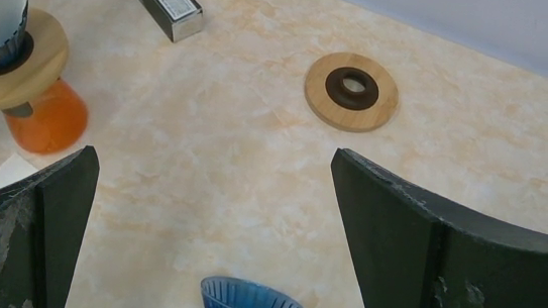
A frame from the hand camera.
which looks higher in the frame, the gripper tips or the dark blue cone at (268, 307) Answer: the gripper tips
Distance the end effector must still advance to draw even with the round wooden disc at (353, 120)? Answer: 21.7 centimeters
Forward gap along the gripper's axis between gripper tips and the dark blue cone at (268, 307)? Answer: 1.1 centimeters
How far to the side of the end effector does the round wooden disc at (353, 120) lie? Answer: right: 16.4 centimeters
